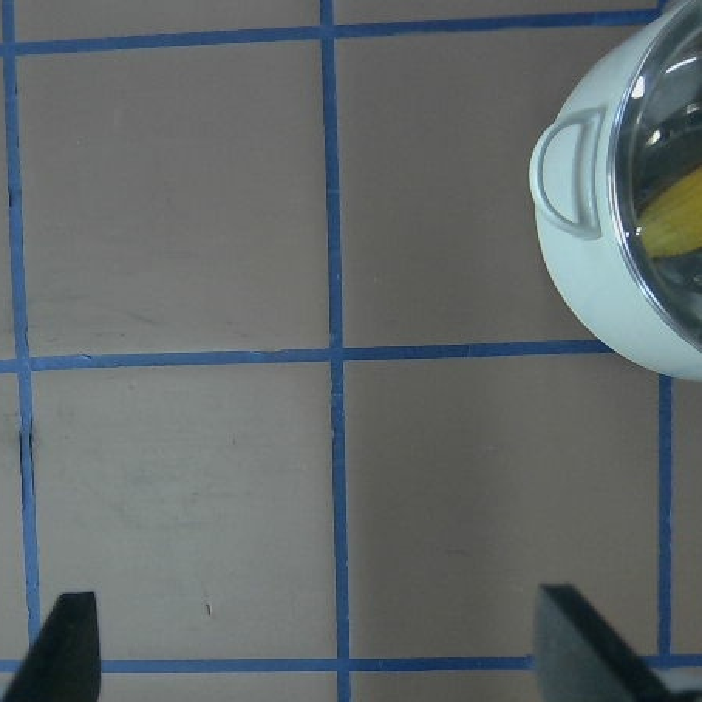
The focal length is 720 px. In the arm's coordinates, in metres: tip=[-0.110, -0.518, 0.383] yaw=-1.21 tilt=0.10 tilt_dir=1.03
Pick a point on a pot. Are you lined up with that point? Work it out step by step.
Pot: at (627, 252)
Where the gripper would land: (302, 410)
Gap right in the picture ≈ 0.177 m
Gap up in the picture ≈ 0.102 m
Picture right, in the arm's axes = (cos(yaw), sin(yaw)) = (cos(-1.21), sin(-1.21)) = (0.353, -0.936)
Picture up, in the arm's axes = (-sin(yaw), cos(yaw)) = (0.936, 0.353)
Move = gap right · picture right + gap up · picture up = 0.177 · (0.353, -0.936) + 0.102 · (0.936, 0.353) = (0.158, -0.130) m
Goal = tip + move = (-0.110, -0.518) + (0.158, -0.130) = (0.048, -0.648) m
Distance to move = √(0.158² + (-0.130)²) = 0.205 m
Lined up (within 0.02 m)? 0.205 ≥ 0.02, so no
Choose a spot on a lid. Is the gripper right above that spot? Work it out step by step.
Lid: at (678, 167)
Where the gripper would land: (302, 410)
Gap right in the picture ≈ 0.250 m
Gap up in the picture ≈ 0.167 m
Picture right, in the arm's axes = (cos(yaw), sin(yaw)) = (cos(-1.21), sin(-1.21)) = (0.353, -0.936)
Picture up, in the arm's axes = (-sin(yaw), cos(yaw)) = (0.936, 0.353)
Move = gap right · picture right + gap up · picture up = 0.250 · (0.353, -0.936) + 0.167 · (0.936, 0.353) = (0.245, -0.175) m
Goal = tip + move = (-0.110, -0.518) + (0.245, -0.175) = (0.135, -0.693) m
Distance to move = √(0.245² + (-0.175)²) = 0.301 m
Lined up (within 0.02 m)? 0.301 ≥ 0.02, so no
